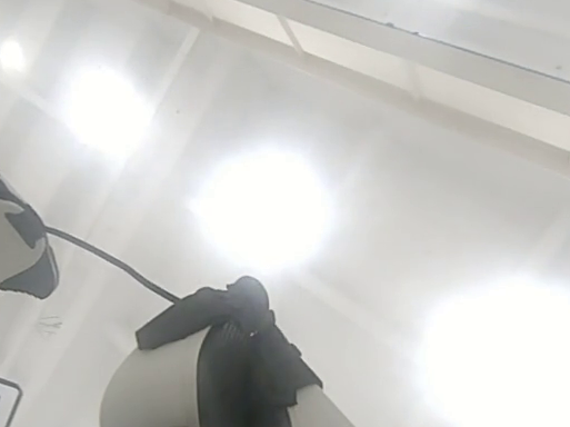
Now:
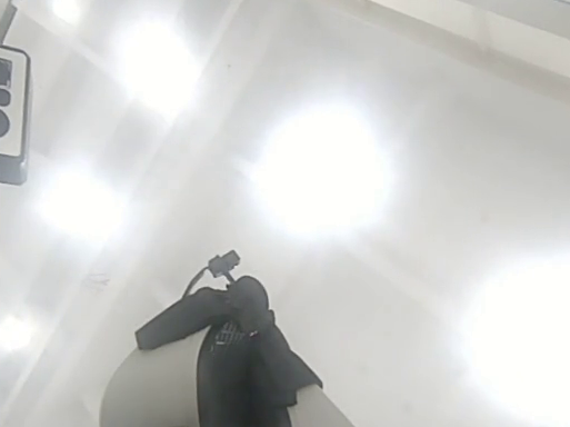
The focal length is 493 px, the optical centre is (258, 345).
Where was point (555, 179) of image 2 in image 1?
[489, 214]
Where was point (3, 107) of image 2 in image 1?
moved
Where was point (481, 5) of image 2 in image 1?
[411, 57]
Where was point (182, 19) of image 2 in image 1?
[130, 68]
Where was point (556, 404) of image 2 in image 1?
[507, 426]
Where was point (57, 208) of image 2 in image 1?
hidden
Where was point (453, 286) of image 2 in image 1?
[404, 317]
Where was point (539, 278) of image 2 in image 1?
[482, 307]
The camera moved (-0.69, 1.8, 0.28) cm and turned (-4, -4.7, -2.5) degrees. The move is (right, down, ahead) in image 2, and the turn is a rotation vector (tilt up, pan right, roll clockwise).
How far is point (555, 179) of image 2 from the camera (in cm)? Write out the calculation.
Match in image 1: (489, 214)
Lens distortion: small
Corrected for the turn = (489, 214) rotated by (4, 4.7, 2.5) degrees = (553, 181)
Disparity in x = 553 - 555 = -2 px, too small to triangulate
Depth by eye: about 373.4 cm
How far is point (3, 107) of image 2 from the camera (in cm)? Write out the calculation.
Match in image 1: it moved, so can't triangulate
Depth by eye: about 25.7 cm
